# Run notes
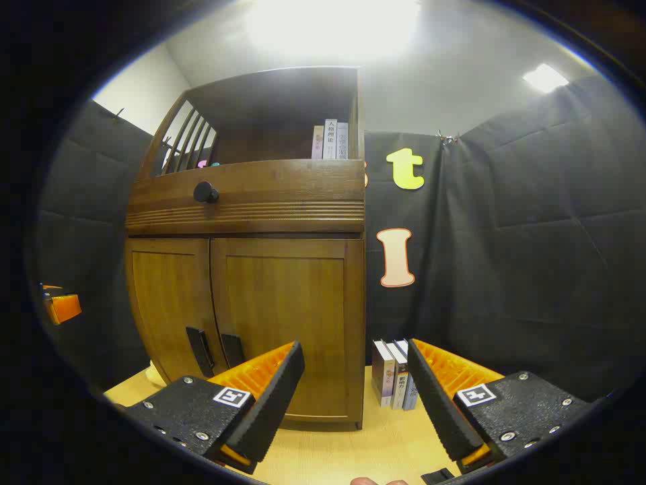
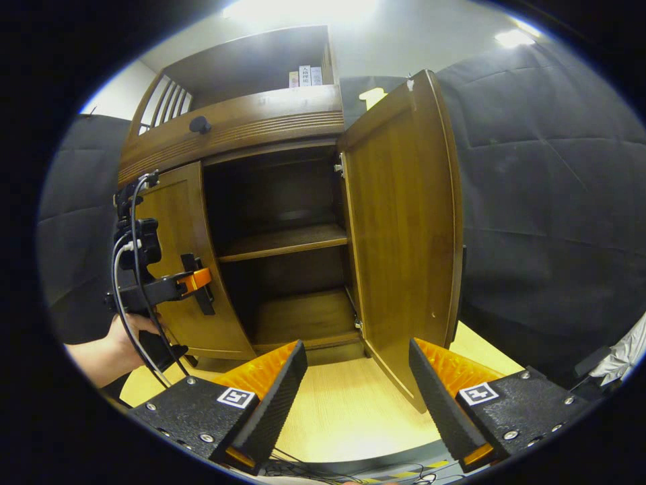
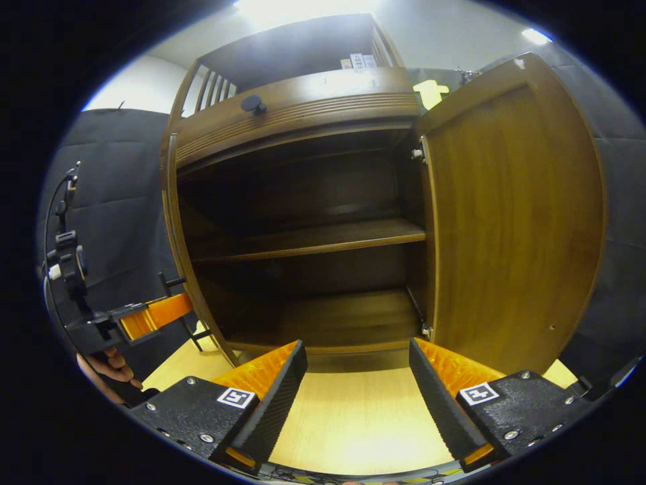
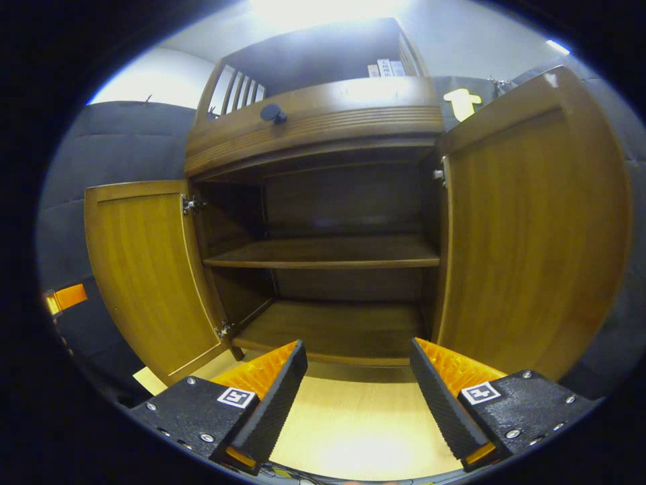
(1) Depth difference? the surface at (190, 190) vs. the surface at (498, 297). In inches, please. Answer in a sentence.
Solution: Compared with the surface at (498, 297), the surface at (190, 190) is farther from the lens by 11.4 inches.
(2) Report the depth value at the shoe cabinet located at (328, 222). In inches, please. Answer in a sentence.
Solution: From the lens, the shoe cabinet located at (328, 222) is about 28.6 inches away.
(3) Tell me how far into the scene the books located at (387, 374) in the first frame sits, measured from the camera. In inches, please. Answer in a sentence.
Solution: From where the picture was taken, the books located at (387, 374) in the first frame is about 17.3 inches away.
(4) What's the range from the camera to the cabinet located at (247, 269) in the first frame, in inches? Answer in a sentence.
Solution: Looking through the camera, the cabinet located at (247, 269) in the first frame is about 13.8 inches away.
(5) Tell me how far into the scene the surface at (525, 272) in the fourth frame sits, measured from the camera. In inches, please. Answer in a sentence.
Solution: Judging by eye, the surface at (525, 272) in the fourth frame is 4.3 inches from the camera.
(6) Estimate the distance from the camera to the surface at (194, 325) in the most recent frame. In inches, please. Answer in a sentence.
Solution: The distance from the camera to the surface at (194, 325) in the most recent frame is 16.9 inches.
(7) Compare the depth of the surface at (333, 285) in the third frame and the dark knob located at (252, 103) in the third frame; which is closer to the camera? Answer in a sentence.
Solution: When the surface at (333, 285) in the third frame and the dark knob located at (252, 103) in the third frame are compared by distance to the camera, the closer is the dark knob located at (252, 103) in the third frame.
